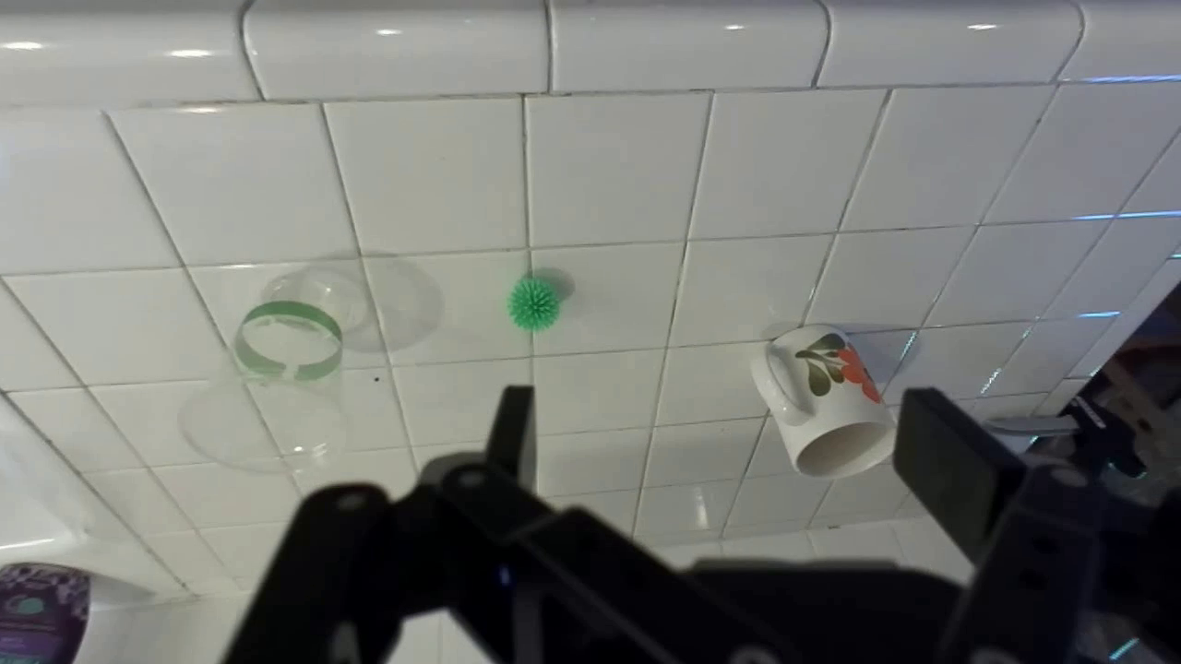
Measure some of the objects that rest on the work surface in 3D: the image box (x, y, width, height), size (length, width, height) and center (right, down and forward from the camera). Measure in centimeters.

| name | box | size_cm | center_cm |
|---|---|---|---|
| green spiky ball | [508, 278, 51, 53] | [3.9, 3.3, 1.8] | [-4.2, -2.3, 48.8] |

